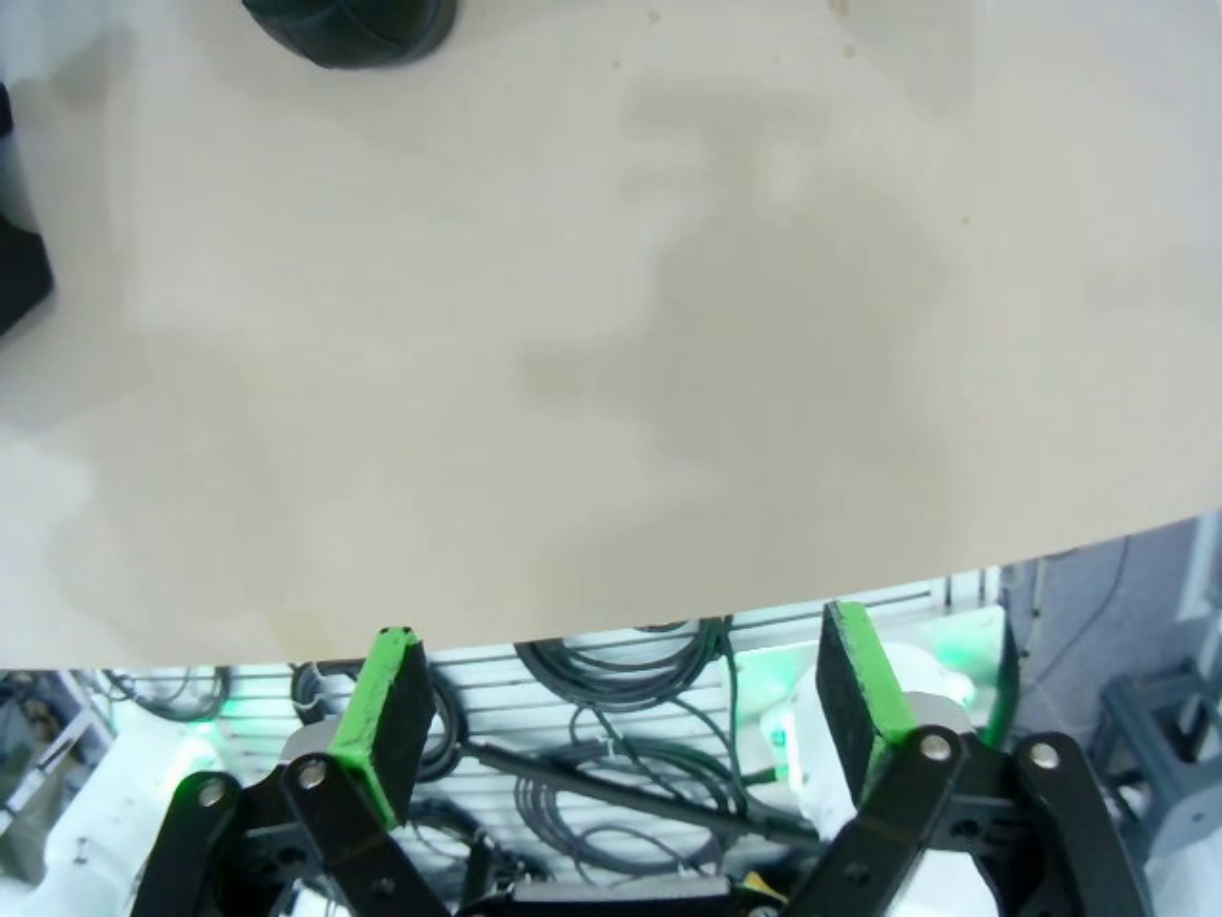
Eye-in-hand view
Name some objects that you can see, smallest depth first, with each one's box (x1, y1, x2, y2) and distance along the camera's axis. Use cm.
- black rounded object: [516, 619, 724, 713]; 57.8 cm
- black rounded object: [514, 739, 745, 877]; 66.3 cm
- black rounded object: [101, 667, 233, 722]; 67.3 cm
- gray plastic stool: [1092, 663, 1222, 864]; 126.7 cm

